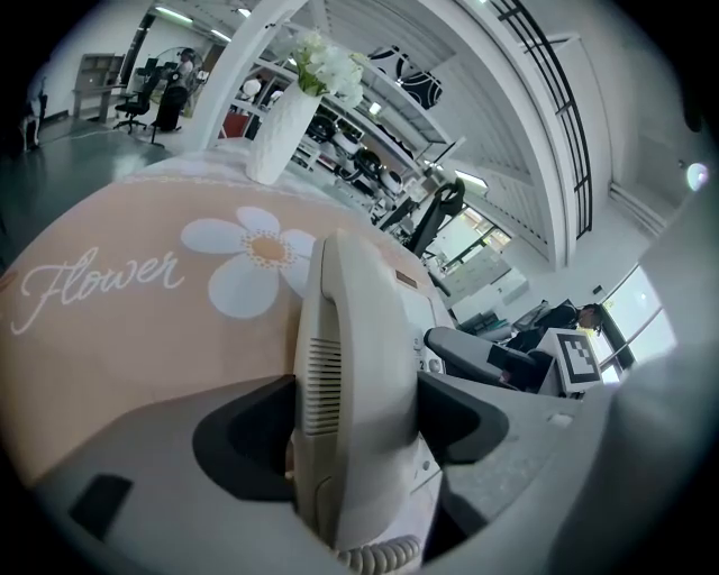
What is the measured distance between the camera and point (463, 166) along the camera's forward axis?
2.993 m

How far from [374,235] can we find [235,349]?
421 millimetres

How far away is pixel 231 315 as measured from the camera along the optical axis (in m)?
0.115

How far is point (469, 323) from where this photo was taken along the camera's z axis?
301.0cm

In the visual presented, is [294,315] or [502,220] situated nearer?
[294,315]

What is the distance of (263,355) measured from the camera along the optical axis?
11.4cm

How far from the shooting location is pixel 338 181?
6.591ft

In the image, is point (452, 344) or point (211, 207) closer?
point (452, 344)

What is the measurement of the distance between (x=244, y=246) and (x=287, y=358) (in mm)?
126

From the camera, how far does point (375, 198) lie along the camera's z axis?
2.258 m

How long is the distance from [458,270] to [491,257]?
30.43 inches

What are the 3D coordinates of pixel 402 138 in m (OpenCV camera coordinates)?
(1.414, -4.763, 4.225)

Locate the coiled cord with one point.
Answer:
(378, 556)

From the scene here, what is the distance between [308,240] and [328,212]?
0.152 metres

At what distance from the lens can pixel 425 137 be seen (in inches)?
59.48

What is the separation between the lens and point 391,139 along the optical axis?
1243mm

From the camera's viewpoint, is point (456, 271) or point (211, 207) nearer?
point (211, 207)

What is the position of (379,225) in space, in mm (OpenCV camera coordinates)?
(232, -704, 1779)

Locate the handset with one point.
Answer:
(361, 338)
